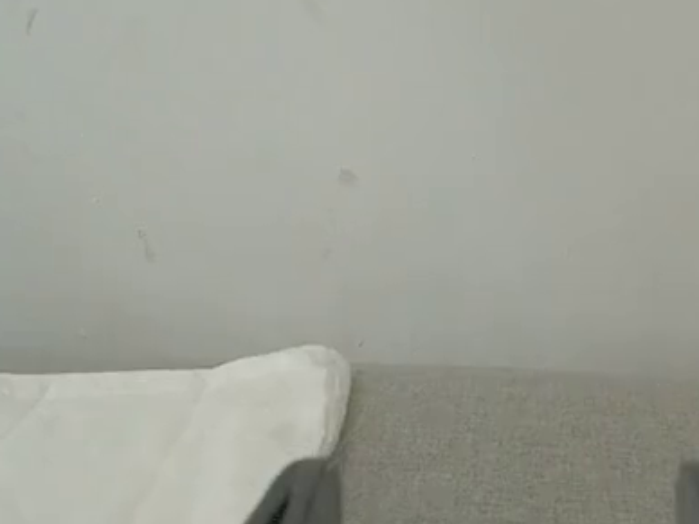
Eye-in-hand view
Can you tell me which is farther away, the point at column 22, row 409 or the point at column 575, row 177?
the point at column 575, row 177
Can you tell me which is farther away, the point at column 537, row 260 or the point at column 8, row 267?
the point at column 8, row 267
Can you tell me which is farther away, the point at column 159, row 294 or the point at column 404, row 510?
the point at column 159, row 294
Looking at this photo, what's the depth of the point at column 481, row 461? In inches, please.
around 13.2in
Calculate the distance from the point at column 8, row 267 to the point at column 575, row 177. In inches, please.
around 13.4in
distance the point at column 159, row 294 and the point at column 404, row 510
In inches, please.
around 11.3in
